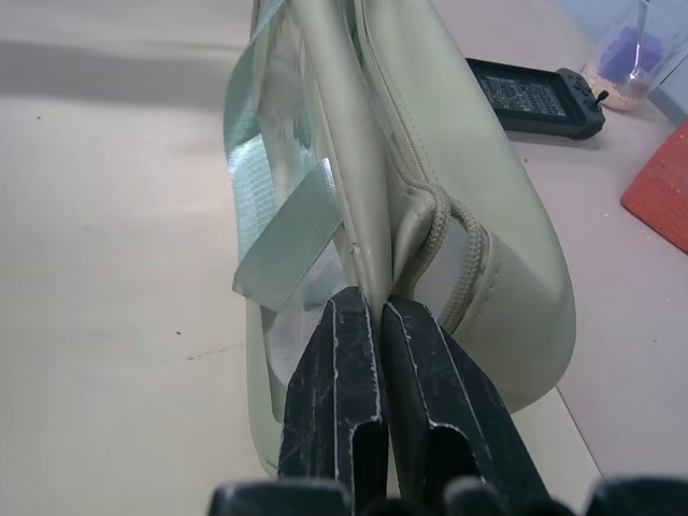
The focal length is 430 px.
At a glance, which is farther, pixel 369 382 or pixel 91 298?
pixel 91 298

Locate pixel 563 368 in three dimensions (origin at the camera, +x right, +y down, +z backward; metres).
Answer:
(0.061, 0.030, -0.115)

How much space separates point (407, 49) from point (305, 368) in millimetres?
131

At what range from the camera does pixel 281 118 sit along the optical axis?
19.2 centimetres

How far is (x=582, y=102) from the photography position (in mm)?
453

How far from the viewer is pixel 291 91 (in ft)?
0.572

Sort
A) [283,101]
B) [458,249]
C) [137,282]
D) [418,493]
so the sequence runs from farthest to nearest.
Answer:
[137,282]
[283,101]
[458,249]
[418,493]

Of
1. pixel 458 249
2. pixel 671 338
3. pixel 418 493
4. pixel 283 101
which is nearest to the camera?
pixel 418 493

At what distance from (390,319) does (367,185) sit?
1.31 inches

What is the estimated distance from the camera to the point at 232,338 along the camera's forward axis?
0.238 m

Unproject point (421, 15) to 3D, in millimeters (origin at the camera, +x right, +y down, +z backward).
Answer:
(31, -91, -159)

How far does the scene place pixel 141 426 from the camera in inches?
7.92

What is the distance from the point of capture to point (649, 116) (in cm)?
54.6

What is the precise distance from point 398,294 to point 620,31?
58.6 cm

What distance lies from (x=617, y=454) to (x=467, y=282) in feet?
0.784

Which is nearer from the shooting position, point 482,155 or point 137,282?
point 482,155

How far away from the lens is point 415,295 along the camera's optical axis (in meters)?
0.101

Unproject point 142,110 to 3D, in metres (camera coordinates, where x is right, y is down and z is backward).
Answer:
(-0.152, -0.114, -0.326)

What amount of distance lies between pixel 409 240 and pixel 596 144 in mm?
474

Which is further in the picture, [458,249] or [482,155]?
[482,155]

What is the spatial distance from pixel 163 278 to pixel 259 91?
0.395ft

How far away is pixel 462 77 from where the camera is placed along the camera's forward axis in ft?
0.484

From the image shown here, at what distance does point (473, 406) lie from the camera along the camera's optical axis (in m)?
0.062
